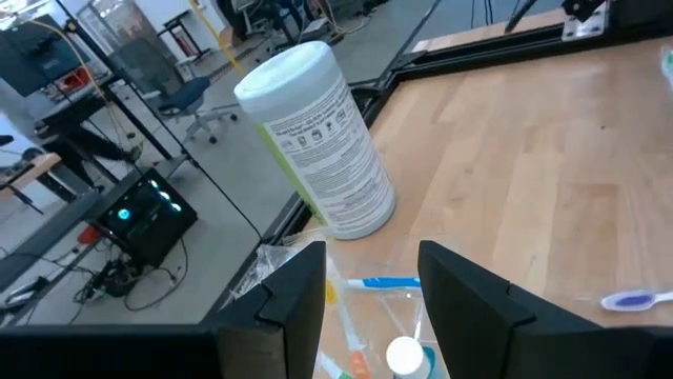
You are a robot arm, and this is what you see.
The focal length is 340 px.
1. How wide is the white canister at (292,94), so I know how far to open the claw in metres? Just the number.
0.100
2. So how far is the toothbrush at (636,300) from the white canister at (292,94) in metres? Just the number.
0.313
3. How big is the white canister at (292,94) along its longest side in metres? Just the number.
0.223
